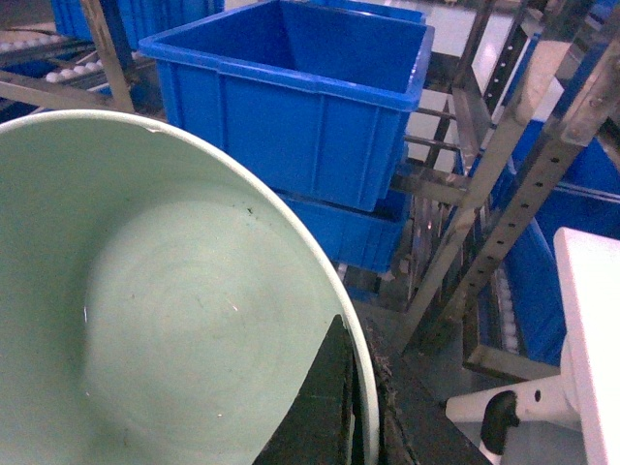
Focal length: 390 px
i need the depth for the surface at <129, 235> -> 11.9 cm
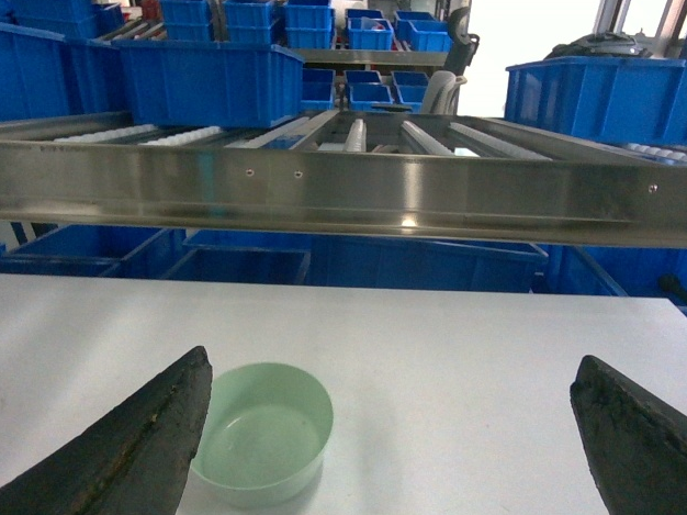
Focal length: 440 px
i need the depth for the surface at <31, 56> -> 82.6 cm
